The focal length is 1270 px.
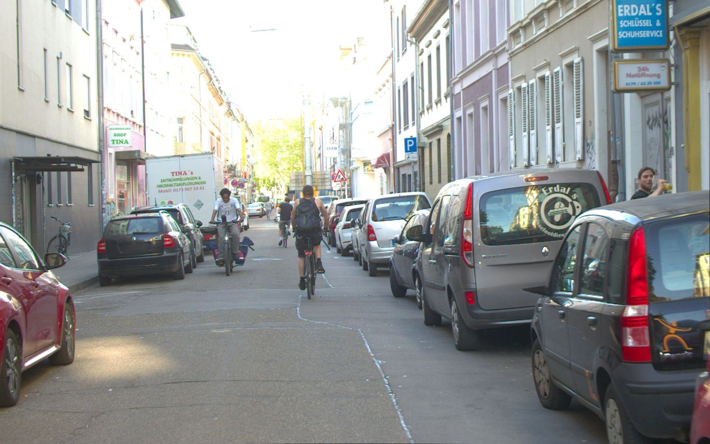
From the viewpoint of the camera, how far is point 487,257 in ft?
40.6

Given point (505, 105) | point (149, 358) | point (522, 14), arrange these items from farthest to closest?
point (505, 105), point (522, 14), point (149, 358)

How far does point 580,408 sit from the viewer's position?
365 inches

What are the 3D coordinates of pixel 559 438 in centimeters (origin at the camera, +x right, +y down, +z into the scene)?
(136, 144, 832)

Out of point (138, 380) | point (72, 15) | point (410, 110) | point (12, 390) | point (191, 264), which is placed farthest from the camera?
point (410, 110)

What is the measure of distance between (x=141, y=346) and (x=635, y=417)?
7.91 meters

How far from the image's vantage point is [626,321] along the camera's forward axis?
22.5 feet

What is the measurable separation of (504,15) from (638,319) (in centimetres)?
2679

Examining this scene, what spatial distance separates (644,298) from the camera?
6824 mm

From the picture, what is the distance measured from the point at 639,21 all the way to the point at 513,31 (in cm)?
1519

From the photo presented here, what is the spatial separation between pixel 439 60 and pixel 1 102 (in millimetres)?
23094

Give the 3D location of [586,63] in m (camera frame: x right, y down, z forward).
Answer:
(4.33, -2.84, 23.49)

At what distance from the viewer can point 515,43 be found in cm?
3053

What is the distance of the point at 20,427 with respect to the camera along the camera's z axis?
29.7 ft

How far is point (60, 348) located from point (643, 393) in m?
6.34

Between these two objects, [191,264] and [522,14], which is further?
[522,14]

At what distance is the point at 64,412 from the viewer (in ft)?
31.7

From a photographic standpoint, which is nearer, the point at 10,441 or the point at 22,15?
the point at 10,441

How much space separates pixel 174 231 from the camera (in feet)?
84.3

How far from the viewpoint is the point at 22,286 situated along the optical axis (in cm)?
1025

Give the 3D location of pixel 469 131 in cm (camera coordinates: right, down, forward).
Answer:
(371, -270, 4019)

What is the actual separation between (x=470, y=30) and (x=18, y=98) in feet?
51.9
